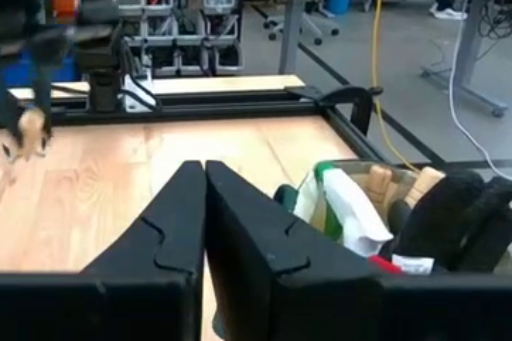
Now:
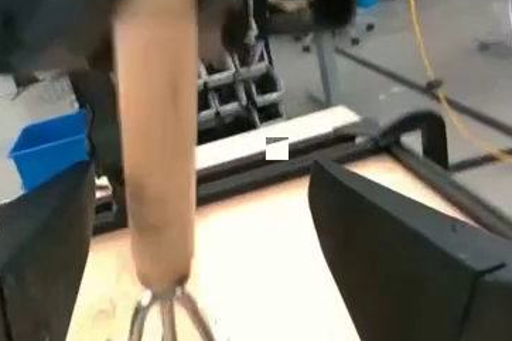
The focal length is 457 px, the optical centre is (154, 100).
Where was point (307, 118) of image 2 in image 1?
[263, 77]
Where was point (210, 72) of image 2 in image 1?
[181, 32]
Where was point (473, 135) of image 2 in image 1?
[392, 143]
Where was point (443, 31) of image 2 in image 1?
[396, 52]
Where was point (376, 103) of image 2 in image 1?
hidden
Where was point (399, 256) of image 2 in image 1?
on the gripper
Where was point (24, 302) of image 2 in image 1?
on the gripper
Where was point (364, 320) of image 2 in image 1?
on the gripper
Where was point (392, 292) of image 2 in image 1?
on the gripper
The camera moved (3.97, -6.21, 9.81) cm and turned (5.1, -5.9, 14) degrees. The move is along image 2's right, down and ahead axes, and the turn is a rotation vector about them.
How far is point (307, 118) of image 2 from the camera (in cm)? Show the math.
Match in image 1: (263, 77)
Lens distortion: small
Corrected for the turn = (263, 77) rotated by (-5.1, 5.9, -14) degrees = (309, 85)
Disparity in y = 85 − 118 = -33 px
Pixels from centre = 85 − 100 = -15 px
Depth = (focal length × move down − pixels from centre × move ahead) ÷ disparity = (457 × (-6.21) − (-15) × 9.81) ÷ (-33) = (-2837.97 − (-147.15)) ÷ (-33) = -2690.82 ÷ (-33) = 81.5 cm
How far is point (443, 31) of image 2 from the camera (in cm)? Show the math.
Match in image 1: (396, 52)
Lens distortion: small
Corrected for the turn = (396, 52) rotated by (-5.1, 5.9, -14) degrees = (441, 25)
Disparity in y = 25 − 31 = -6 px, too small to triangulate
Estimated depth ≈ 340.9 cm
